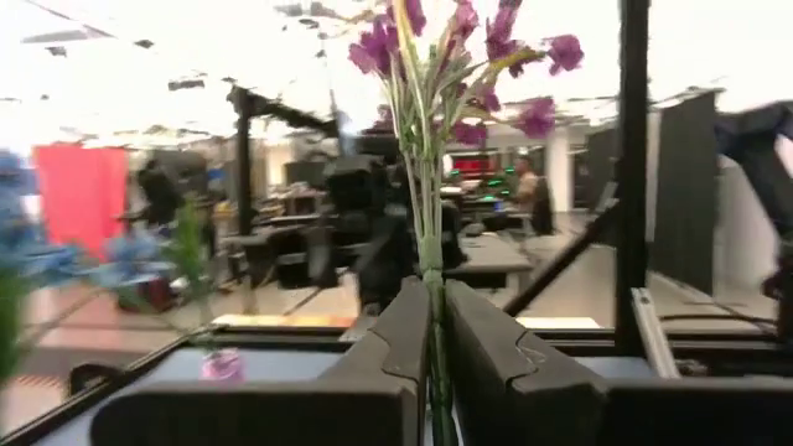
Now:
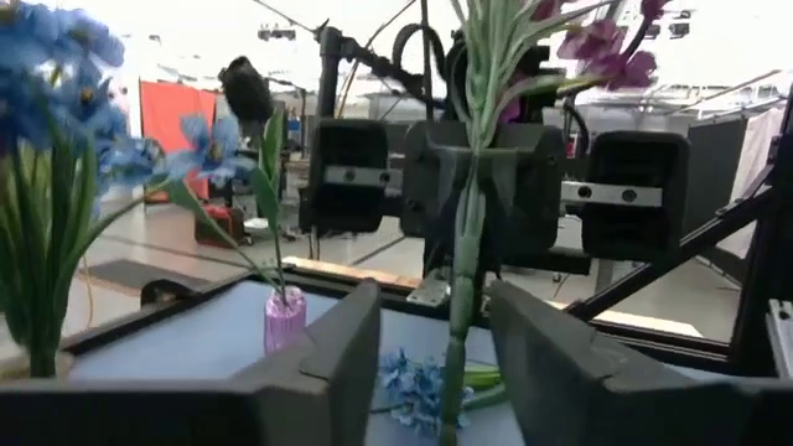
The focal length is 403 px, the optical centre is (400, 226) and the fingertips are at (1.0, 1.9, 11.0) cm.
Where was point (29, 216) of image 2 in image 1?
out of view
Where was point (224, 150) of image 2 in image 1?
[147, 254]
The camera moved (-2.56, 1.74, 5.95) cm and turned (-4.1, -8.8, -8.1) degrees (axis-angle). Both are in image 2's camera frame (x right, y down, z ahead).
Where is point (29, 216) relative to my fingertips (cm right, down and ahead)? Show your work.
In image 1: out of view, so can't triangulate
Estimated depth ~ 18.5 cm
Right of the camera ~ -17.3 cm
Down from the camera ~ -0.5 cm
Offset = (right, down, depth) - fingertips = (-17.3, -0.5, 18.5) - (1.0, 1.9, 11.0) = (-18.3, -2.4, 7.5) cm
Between the fingers? no
